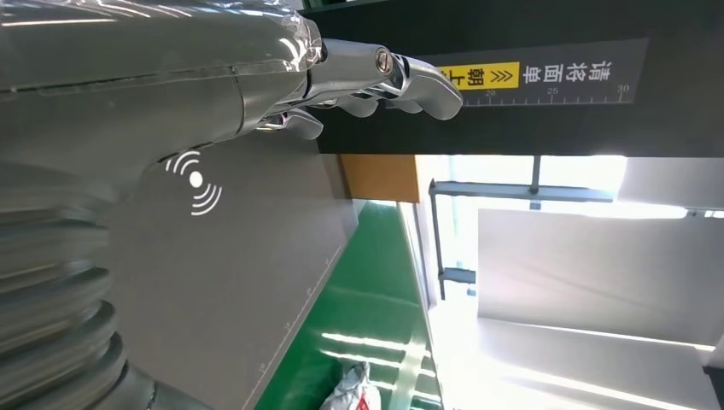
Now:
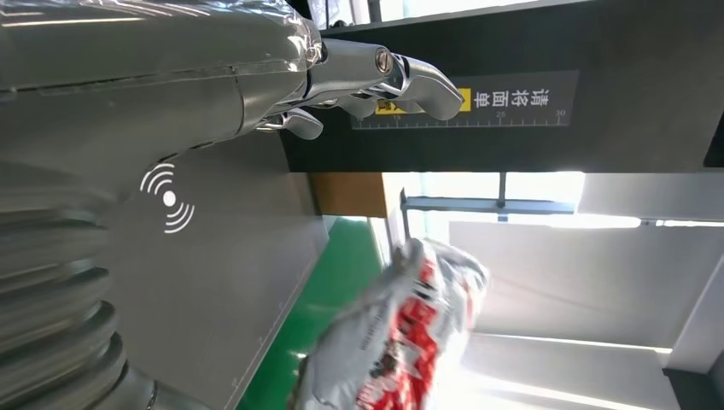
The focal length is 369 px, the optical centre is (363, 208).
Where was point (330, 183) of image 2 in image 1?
[360, 165]
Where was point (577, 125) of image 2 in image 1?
[641, 102]
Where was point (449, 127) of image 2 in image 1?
[492, 106]
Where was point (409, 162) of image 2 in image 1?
[446, 144]
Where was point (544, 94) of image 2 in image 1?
[605, 67]
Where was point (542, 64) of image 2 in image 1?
[604, 32]
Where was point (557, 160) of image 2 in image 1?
[614, 142]
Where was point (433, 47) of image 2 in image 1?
[478, 15]
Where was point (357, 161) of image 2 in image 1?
[390, 143]
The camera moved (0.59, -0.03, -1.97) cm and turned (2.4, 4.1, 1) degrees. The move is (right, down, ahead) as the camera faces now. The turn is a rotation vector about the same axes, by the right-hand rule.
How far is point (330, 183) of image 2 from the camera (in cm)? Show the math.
In image 1: (360, 165)
Lens distortion: small
Corrected for the turn = (360, 165) rotated by (-2.4, -4.1, -1) degrees = (333, 181)
Disparity in x = 333 - 330 = 3 px, too small to triangulate
Depth ≈ 53.5 cm
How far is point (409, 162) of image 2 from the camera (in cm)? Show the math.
In image 1: (446, 144)
Lens distortion: small
Corrected for the turn = (446, 144) rotated by (-2.4, -4.1, -1) degrees = (417, 159)
Disparity in x = 417 - 409 = 8 px, too small to triangulate
Depth ≈ 40.1 cm
